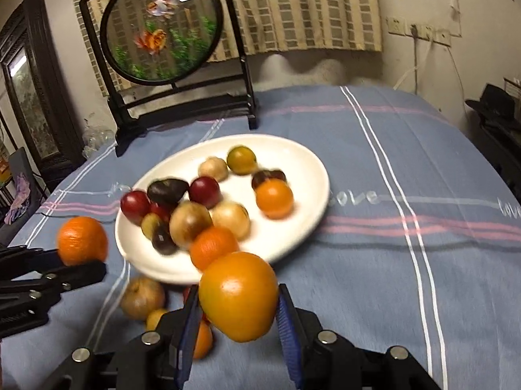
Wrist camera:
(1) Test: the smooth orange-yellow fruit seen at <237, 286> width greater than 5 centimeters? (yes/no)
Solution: no
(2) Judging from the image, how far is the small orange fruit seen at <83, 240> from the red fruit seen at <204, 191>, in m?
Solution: 0.151 meters
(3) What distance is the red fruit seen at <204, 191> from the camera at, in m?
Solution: 0.274 meters
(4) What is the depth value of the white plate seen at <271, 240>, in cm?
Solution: 23.9 centimeters
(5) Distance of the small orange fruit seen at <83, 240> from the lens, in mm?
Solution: 154 millimeters
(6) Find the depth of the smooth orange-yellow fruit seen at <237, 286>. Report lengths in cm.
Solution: 9.8 centimeters
